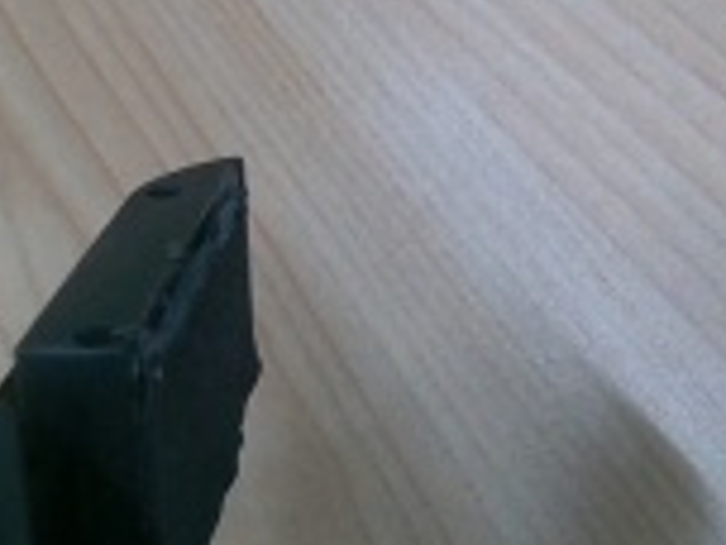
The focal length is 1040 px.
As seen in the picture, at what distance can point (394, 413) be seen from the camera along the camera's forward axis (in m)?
0.121

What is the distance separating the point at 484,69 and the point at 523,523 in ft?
0.200

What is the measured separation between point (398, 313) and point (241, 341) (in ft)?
0.128

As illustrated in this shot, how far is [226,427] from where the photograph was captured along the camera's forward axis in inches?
3.40

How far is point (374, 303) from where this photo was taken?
0.127m

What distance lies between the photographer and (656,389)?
123 millimetres

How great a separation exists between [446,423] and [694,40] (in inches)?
2.67

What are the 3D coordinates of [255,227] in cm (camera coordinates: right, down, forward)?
(-1.3, -0.6, 13.0)

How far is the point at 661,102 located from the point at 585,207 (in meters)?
0.021

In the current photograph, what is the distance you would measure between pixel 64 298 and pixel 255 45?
7.7 centimetres

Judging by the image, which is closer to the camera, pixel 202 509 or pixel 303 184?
pixel 202 509

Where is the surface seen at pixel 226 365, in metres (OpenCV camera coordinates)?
(-0.011, 0.007, 0.086)

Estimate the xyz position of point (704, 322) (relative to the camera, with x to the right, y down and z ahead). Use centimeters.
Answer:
(4.2, 0.6, 12.7)

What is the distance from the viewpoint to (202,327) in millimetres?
79

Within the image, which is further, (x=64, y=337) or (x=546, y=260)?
(x=546, y=260)

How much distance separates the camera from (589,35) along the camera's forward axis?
0.476 ft

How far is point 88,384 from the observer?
6.7 cm

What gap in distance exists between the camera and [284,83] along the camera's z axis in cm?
14.0

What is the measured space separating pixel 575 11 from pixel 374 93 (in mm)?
33

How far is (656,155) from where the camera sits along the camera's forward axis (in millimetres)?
137
